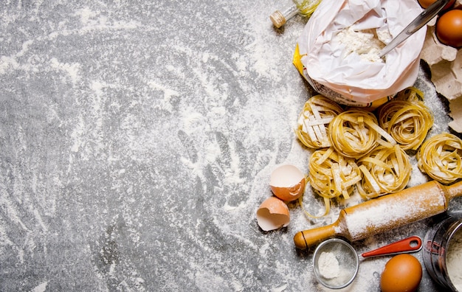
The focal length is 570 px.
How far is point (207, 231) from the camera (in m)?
0.67
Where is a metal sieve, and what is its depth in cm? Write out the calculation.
Position in the image: (335, 263)
Edges: (331, 238), (339, 288)
Apparent span = √((339 − 331)² + (288 − 238)²) = 51 px
Actual span ≈ 5.8 cm
Depth = focal length × actual span / apparent span = 570 × 5.8 / 51 = 64.8 cm
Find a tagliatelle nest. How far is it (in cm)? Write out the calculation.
Position in the image: (357, 133)
Edges: (329, 130), (395, 141)
Apparent span = √((395 − 329)² + (141 − 130)²) = 67 px
Actual span ≈ 7.7 cm
Depth = focal length × actual span / apparent span = 570 × 7.7 / 67 = 65.5 cm
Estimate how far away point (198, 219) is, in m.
0.67
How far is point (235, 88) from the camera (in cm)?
68.2
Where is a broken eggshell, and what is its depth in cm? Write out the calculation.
Position in the image: (287, 182)
Edges: (273, 170), (301, 195)
Apparent span = √((301 − 273)² + (195 − 170)²) = 38 px
Actual span ≈ 4.3 cm
Depth = focal length × actual span / apparent span = 570 × 4.3 / 38 = 64.5 cm
